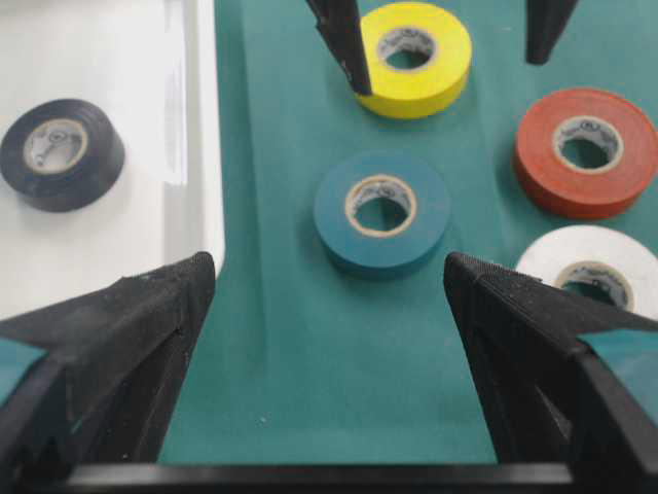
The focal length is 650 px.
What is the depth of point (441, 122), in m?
0.384
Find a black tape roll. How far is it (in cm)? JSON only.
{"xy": [63, 151], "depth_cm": 39.0}
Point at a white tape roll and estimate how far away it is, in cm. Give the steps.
Position in the image: (597, 256)
Edges: (590, 283), (608, 229)
Size in pixels = sqrt((608 - 590)^2 + (283 - 229)^2) = 57 px
True size ≈ 2.9 cm
Distance from the camera = focal length * true size / size in pixels = 650 * 2.9 / 57 = 33.1 cm
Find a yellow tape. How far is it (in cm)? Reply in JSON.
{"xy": [403, 26], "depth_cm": 39.6}
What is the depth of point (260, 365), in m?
0.329
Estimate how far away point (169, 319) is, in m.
0.133
